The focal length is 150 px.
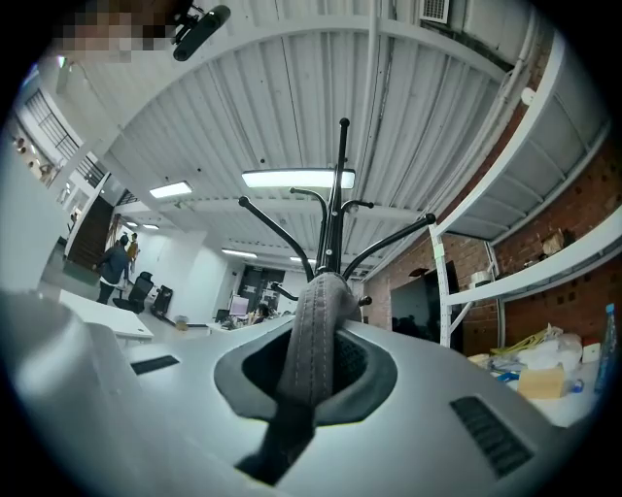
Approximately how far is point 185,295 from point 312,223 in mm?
3654

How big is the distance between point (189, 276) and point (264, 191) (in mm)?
3056

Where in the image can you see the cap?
(315, 320)

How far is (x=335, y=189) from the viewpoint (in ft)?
1.10

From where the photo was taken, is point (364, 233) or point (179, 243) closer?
point (364, 233)

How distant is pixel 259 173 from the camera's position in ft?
4.48

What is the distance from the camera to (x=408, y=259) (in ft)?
6.92

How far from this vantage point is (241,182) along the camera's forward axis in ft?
6.65

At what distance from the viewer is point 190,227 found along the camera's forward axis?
11.283 feet

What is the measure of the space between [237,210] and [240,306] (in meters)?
1.75

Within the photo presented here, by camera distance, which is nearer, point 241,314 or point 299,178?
point 299,178

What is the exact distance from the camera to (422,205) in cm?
180.8

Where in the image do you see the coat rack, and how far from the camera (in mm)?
(336, 214), 326 mm

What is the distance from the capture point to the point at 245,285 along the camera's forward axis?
5.04 m

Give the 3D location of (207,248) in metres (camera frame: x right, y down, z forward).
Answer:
(-2.982, 0.090, 3.720)

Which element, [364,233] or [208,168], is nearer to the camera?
[208,168]

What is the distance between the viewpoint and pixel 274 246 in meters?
4.05

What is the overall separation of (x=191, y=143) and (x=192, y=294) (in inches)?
142.70

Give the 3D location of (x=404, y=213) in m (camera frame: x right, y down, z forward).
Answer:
(1.390, -0.474, 1.938)
